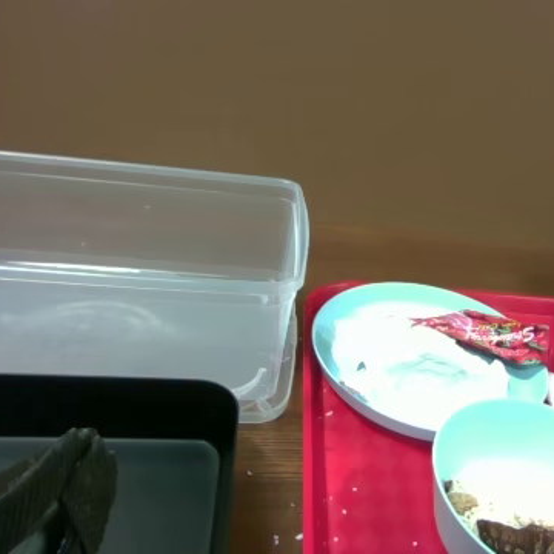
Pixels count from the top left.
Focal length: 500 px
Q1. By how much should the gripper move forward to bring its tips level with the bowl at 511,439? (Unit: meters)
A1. Something like 0.164 meters.

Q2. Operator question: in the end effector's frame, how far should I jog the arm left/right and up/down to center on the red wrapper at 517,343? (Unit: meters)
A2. It's 0.133 meters to the right and 0.153 meters down.

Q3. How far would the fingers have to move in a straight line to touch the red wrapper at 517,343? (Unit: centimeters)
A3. 33.7 centimeters away.

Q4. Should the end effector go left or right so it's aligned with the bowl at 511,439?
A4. Looks like right.

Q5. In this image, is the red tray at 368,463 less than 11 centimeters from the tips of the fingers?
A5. no

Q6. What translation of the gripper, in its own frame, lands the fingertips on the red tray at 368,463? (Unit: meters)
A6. In the end effector's own frame, reaching the red tray at 368,463 takes a move of 0.010 meters to the right, 0.166 meters down and 0.155 meters forward.

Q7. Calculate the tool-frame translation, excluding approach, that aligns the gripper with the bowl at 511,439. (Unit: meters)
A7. The in-plane displacement from the gripper axis to the bowl at 511,439 amounts to 0.099 meters to the right and 0.154 meters down.

